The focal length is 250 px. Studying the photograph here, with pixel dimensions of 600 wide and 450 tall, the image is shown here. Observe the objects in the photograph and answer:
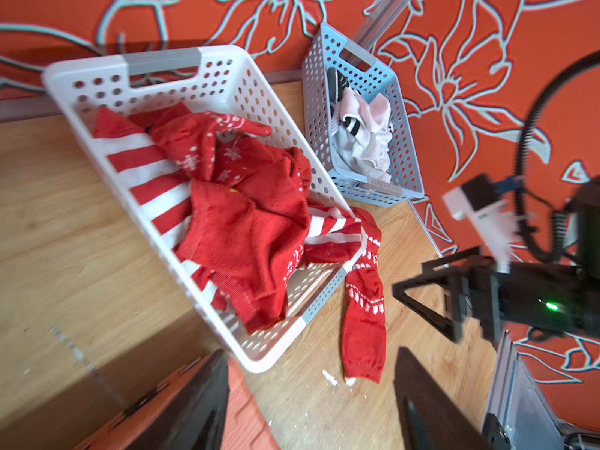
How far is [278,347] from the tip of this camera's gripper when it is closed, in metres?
0.15

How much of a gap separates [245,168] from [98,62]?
150mm

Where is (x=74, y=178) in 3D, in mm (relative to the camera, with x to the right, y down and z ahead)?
(-226, -44, 262)

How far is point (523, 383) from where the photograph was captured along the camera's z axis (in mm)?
588

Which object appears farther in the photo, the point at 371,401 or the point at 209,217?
the point at 371,401

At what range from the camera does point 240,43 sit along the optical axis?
15.03 inches

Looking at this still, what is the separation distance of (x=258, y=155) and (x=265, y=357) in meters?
0.18

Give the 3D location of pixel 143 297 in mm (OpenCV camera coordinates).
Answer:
(-157, 68, 263)

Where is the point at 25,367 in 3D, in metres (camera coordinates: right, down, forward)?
(-0.215, 0.105, 0.210)

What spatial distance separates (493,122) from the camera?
472 millimetres

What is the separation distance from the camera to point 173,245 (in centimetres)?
23.6

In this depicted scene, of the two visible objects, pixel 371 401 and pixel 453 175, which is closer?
pixel 371 401

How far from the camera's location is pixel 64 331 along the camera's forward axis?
0.23 meters

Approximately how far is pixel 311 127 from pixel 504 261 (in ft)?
1.07

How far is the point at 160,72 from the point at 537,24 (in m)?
0.57

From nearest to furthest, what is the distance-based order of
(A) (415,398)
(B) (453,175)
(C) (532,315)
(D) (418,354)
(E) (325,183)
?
(A) (415,398) → (C) (532,315) → (E) (325,183) → (D) (418,354) → (B) (453,175)

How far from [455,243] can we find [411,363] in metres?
0.64

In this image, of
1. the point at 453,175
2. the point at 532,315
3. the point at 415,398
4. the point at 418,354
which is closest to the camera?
the point at 415,398

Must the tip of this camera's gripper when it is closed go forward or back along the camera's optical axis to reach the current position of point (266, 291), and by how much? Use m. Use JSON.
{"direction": "forward", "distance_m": 0.146}

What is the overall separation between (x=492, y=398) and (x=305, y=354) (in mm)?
460

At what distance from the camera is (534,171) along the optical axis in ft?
1.51

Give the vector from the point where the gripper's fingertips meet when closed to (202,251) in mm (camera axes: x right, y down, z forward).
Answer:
(-98, -24, 154)

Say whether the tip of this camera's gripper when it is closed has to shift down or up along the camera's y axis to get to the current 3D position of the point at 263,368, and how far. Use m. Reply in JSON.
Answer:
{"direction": "down", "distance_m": 0.067}

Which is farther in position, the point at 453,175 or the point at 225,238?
the point at 453,175

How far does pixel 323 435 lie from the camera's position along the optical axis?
31.3cm

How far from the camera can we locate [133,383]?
240 mm

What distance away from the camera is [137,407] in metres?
0.21
